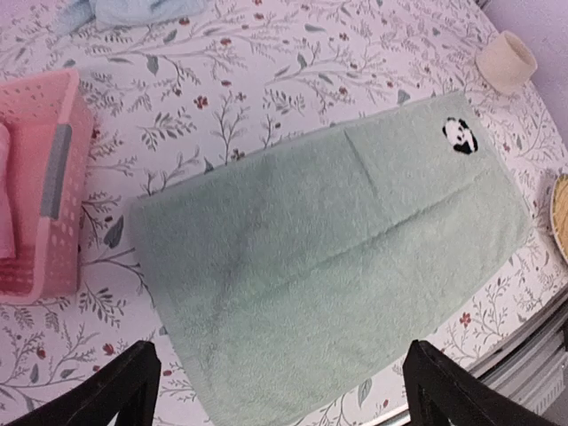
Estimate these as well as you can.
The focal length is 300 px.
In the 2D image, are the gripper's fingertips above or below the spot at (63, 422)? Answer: Above
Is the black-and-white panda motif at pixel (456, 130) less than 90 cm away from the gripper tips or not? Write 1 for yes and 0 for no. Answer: 1
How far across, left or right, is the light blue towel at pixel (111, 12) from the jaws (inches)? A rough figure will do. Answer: Left by 9 in
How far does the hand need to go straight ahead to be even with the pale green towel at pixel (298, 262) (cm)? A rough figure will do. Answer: 17 cm
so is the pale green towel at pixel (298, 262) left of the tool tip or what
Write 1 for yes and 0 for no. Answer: 0
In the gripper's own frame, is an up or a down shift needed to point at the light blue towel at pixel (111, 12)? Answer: Up
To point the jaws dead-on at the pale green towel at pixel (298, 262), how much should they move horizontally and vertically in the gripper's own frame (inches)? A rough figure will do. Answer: Right by 1 in, then down by 3 in
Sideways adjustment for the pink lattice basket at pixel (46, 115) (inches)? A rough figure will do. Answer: Left by 10 in
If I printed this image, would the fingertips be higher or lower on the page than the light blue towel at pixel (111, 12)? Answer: Lower
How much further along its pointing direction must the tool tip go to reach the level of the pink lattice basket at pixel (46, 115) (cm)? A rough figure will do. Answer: 21 cm
